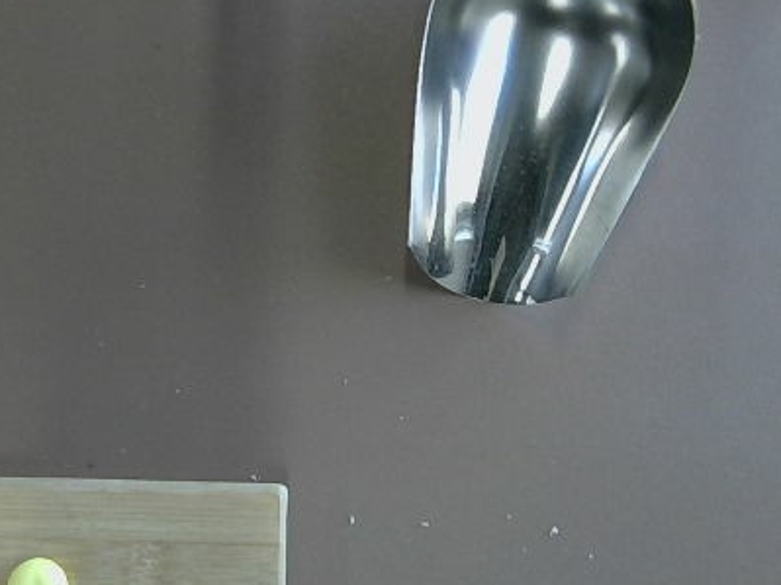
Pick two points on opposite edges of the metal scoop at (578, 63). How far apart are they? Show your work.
Physical size ≈ 9.5 cm
Endpoints: (424, 42), (685, 79)
Apparent size = √((685 − 424)² + (79 − 42)²) = 264 px
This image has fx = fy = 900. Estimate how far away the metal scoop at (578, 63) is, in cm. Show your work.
Depth = focal length × physical size / apparent size = 900 × 9.5 / 264 = 32.4 cm
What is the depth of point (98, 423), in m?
0.36
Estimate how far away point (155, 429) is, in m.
0.36
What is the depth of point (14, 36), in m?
0.36
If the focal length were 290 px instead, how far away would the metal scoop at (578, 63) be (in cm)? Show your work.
Depth = focal length × physical size / apparent size = 290 × 9.5 / 264 = 10.4 cm
